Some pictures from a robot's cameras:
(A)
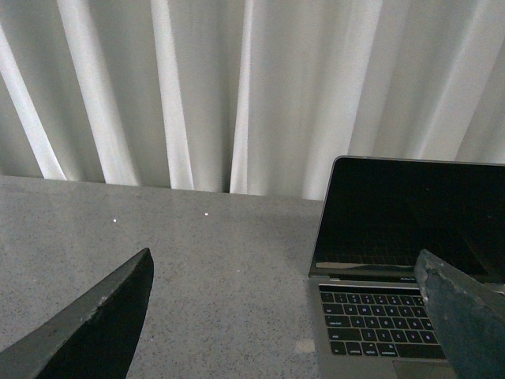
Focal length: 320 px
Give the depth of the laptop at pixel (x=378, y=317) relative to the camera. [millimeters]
~416 millimeters
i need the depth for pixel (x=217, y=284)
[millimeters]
~464 millimeters
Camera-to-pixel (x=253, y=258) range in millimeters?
~517 millimeters
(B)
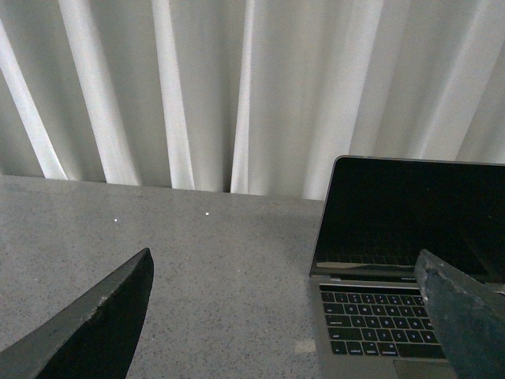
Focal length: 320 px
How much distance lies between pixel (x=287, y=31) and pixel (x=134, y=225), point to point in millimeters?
~425 millimeters
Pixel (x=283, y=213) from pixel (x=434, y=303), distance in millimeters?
~537 millimeters
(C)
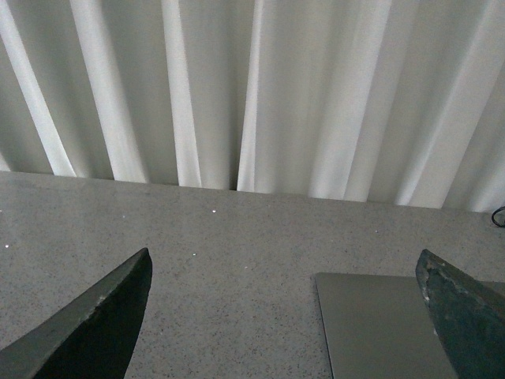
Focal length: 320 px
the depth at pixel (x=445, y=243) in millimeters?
~556 millimeters
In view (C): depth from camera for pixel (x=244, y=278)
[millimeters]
~477 millimeters
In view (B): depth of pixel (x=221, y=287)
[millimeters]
~459 millimeters
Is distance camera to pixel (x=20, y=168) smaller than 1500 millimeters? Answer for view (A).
yes
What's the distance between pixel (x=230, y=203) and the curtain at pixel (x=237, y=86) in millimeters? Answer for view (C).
~227 millimeters
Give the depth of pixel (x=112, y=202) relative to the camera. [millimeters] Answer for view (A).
~638 millimeters
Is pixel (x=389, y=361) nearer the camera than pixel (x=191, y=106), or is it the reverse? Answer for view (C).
pixel (x=389, y=361)
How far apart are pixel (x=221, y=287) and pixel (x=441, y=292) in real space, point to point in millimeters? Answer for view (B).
~400 millimeters
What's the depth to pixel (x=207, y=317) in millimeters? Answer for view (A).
~412 millimeters
